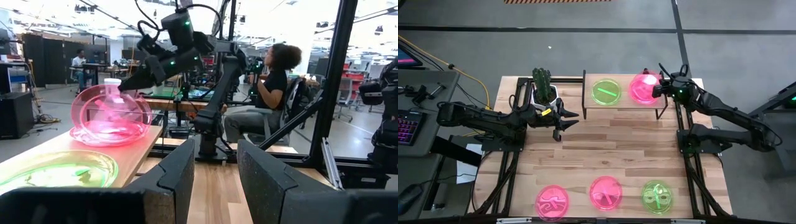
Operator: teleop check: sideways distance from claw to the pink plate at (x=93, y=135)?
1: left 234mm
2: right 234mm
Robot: 1
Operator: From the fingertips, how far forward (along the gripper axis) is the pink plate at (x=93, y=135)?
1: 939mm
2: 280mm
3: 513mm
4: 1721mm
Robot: 2
